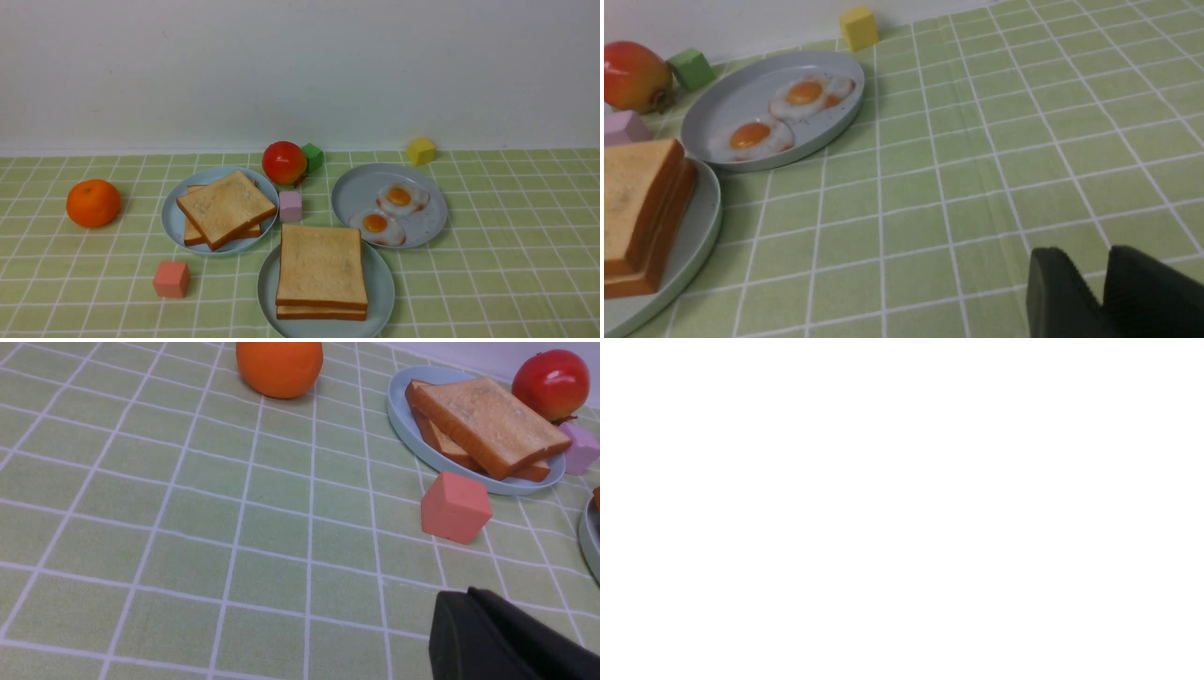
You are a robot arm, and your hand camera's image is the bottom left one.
I'm about to grab the salmon cube at (455, 506). How wide is it?
50mm.
